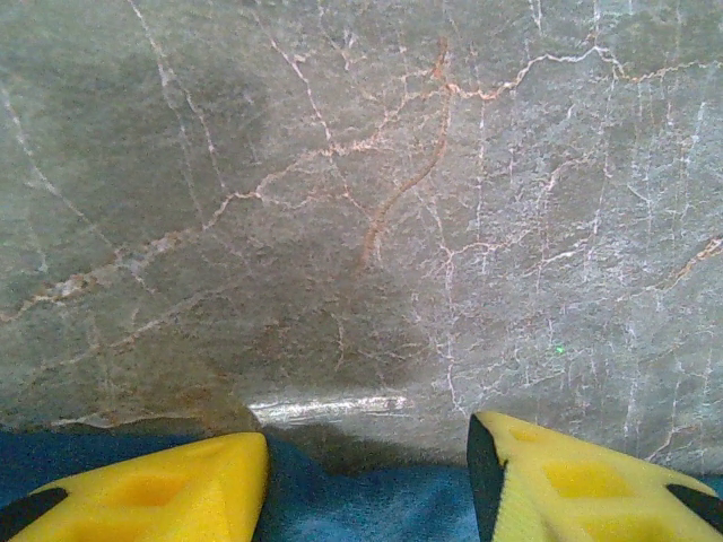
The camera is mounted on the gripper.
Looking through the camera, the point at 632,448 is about 14.0 cm away.
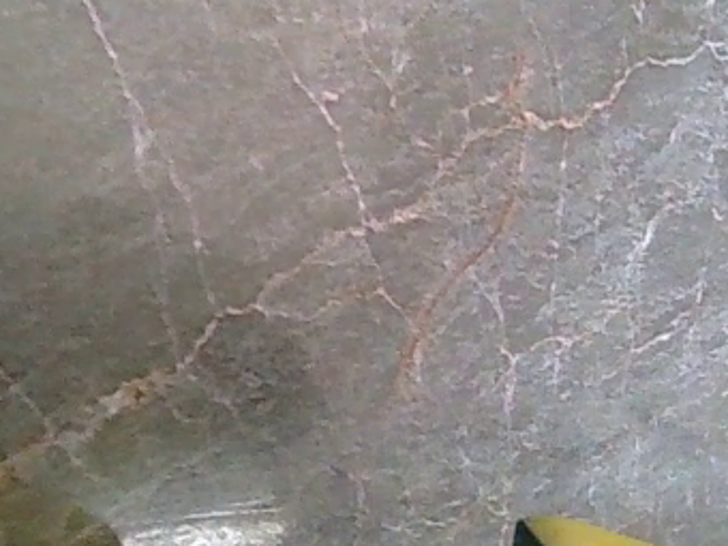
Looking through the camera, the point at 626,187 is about 12.5 cm away.
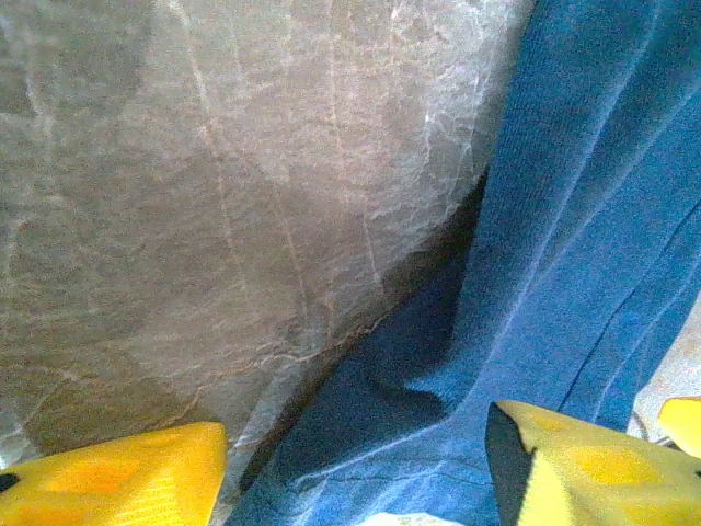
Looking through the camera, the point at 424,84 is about 8.2 cm away.
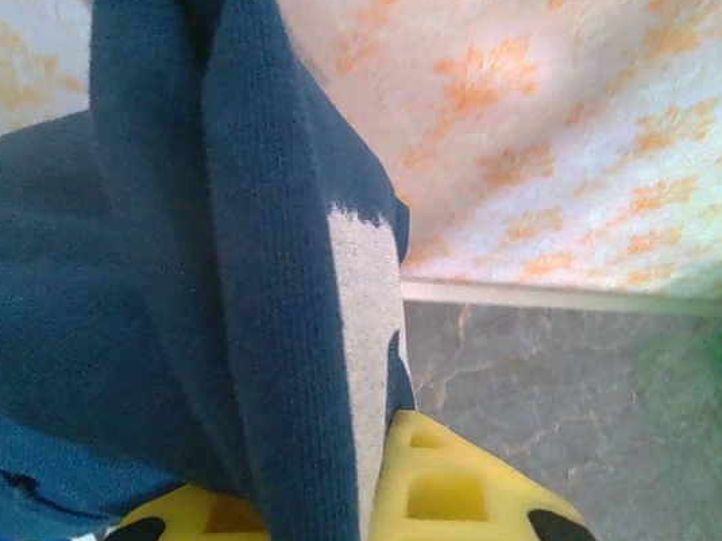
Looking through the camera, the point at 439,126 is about 29.5 cm away.
